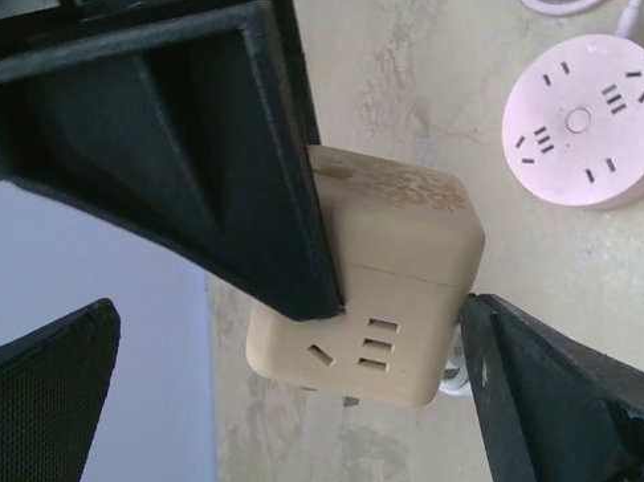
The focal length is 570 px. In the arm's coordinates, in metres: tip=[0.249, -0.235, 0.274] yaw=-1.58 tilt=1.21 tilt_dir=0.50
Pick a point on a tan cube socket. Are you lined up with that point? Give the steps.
Tan cube socket: at (369, 354)
Going straight down, the gripper lands at: (298, 307)
Offset right in the picture ≈ 0.005 m
Offset up in the picture ≈ -0.013 m
Picture right, in the arm's axes = (cos(yaw), sin(yaw)) = (cos(-1.58), sin(-1.58)) = (-0.009, -1.000)
Picture up, in the arm's axes = (-sin(yaw), cos(yaw)) = (1.000, -0.009)
Move = offset right × picture right + offset up × picture up = 0.005 × (-0.009, -1.000) + (-0.013) × (1.000, -0.009) = (-0.013, -0.005) m
Target = tip + move = (0.249, -0.235) + (-0.013, -0.005) = (0.236, -0.240) m
Length of the move = √((-0.013)² + (-0.005)²) = 0.014 m
Lined up (within 0.02 m)? 0.014 < 0.02, so yes
